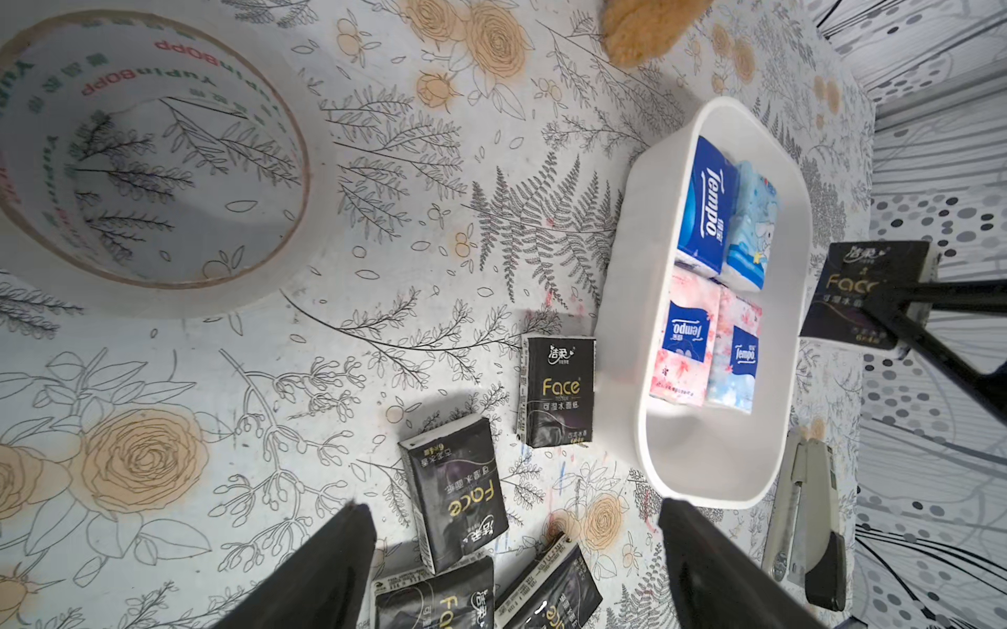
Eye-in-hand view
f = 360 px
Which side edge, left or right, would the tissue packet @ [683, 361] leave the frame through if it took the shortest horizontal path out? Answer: right
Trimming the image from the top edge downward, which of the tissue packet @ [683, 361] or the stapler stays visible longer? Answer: the stapler
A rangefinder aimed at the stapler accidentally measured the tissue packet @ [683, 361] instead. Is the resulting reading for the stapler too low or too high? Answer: too low
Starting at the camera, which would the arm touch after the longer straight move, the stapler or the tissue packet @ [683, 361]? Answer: the stapler
